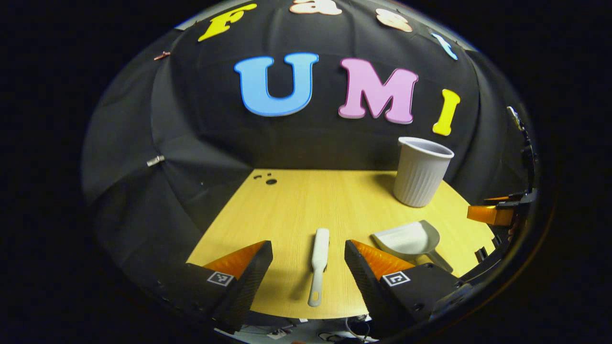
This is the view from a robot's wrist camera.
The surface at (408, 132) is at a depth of 543 millimeters.
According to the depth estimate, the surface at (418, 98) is 434 millimeters from the camera.
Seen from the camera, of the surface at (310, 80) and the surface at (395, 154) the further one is the surface at (395, 154).
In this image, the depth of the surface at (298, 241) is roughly 356 millimeters.
